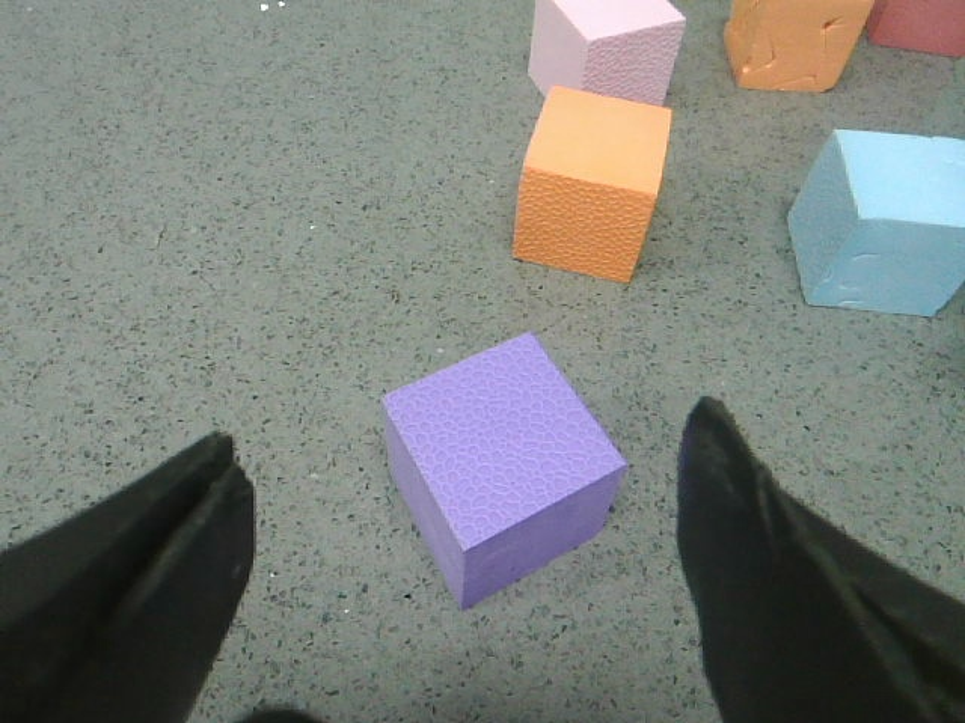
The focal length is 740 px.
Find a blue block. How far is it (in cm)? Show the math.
Position in the image: (876, 219)
Edge pixels: (871, 310), (885, 132)
Size in the image = sqrt((885 - 871)**2 + (310 - 132)**2) = 179 px
Real size ~ 8.1 cm
Depth = focal length * real size / size in the image = 740 * 8.1 / 179 = 33.5 cm
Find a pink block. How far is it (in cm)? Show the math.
Position in the image: (614, 48)
Edge pixels: (533, 40), (675, 54)
Size in the image = sqrt((675 - 533)**2 + (54 - 40)**2) = 143 px
Real size ~ 8.1 cm
Depth = focal length * real size / size in the image = 740 * 8.1 / 143 = 41.9 cm
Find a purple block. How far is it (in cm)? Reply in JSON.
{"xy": [507, 470], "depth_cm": 23.3}
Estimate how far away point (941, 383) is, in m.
0.33
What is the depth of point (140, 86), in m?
0.44
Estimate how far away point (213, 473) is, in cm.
9.5
